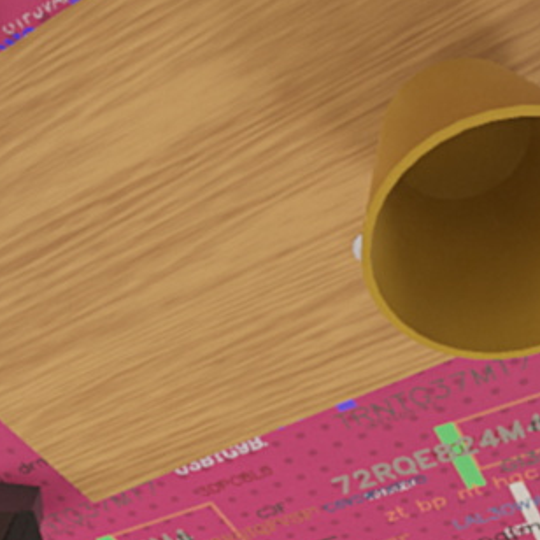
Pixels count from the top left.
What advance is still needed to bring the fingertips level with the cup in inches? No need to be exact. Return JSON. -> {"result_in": 7}
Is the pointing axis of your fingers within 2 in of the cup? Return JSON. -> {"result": false}
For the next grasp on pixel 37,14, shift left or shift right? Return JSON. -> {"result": "left"}
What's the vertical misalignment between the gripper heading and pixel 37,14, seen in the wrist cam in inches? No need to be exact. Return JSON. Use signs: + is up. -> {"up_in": 1}
